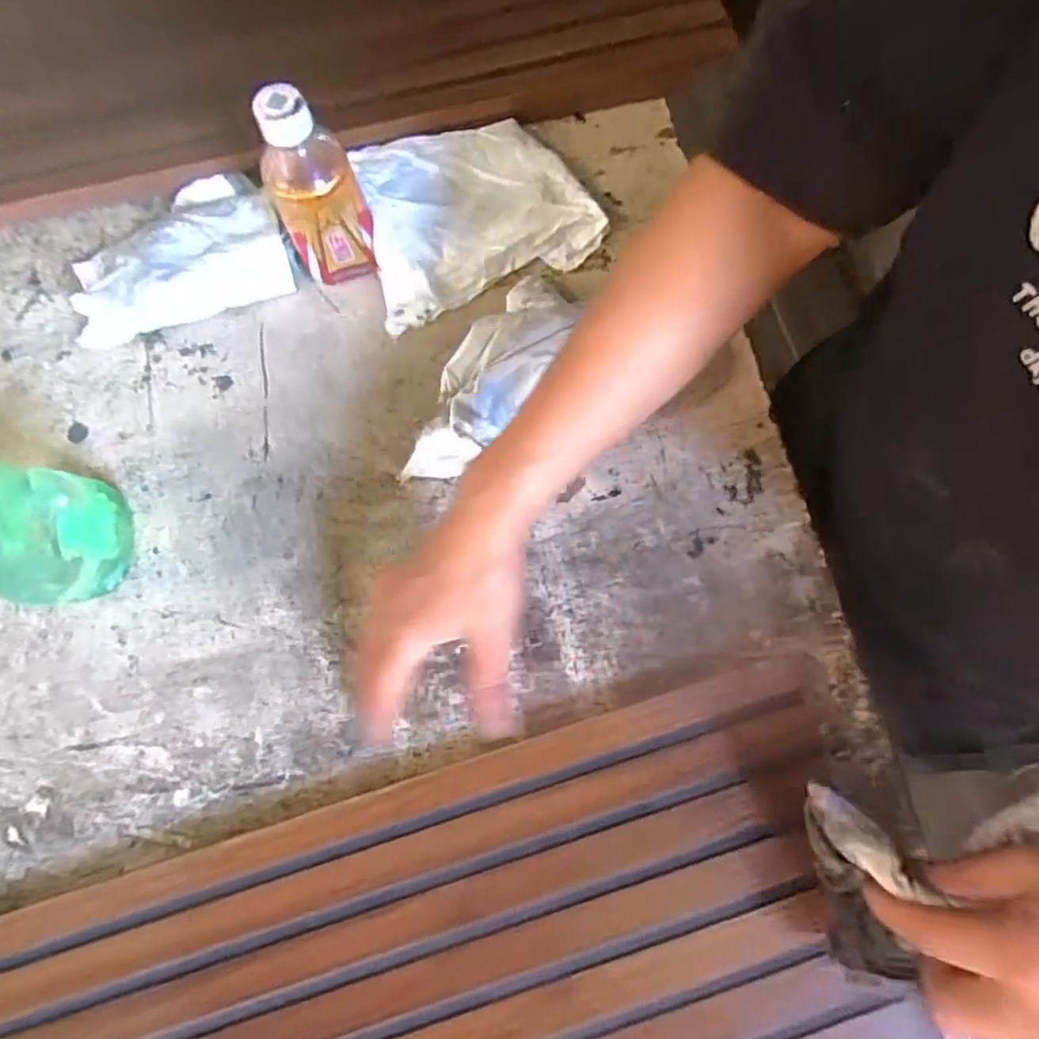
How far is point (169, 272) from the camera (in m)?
0.46
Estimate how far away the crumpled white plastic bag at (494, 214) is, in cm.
47.8
